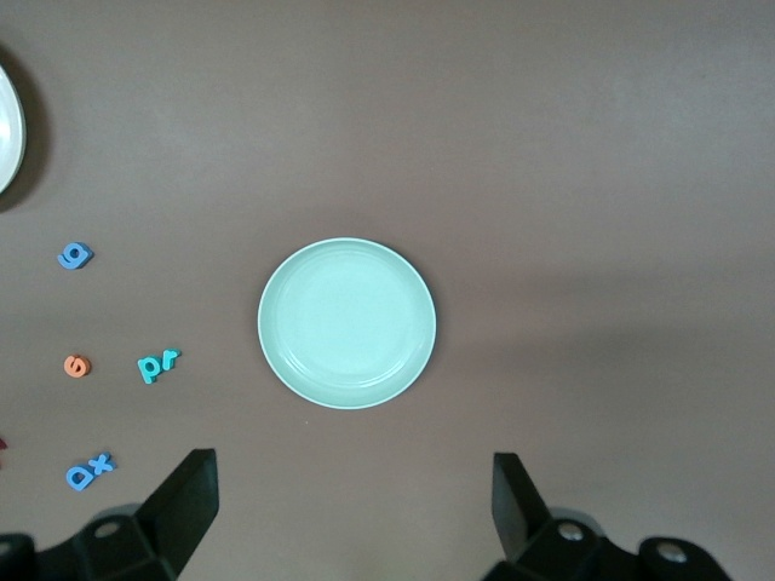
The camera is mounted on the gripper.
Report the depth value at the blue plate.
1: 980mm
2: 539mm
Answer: 2
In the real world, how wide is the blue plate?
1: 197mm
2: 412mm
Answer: 1
